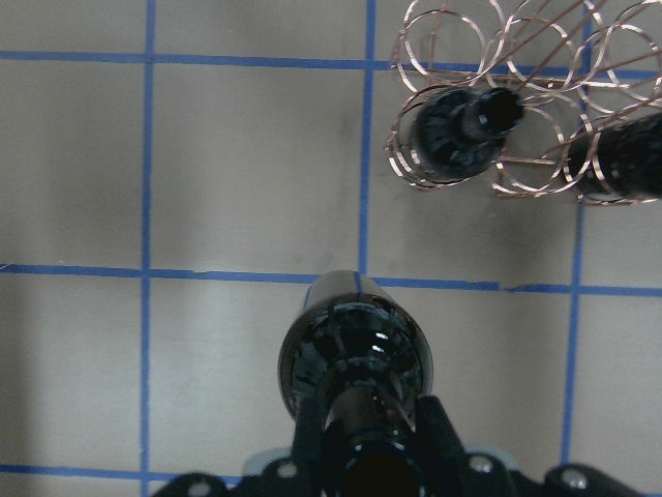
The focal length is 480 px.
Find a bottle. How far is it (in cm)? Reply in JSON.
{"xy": [460, 128], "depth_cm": 33.6}
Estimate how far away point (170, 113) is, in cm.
52.9
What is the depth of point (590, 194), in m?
0.474
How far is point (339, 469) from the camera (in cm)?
12.1
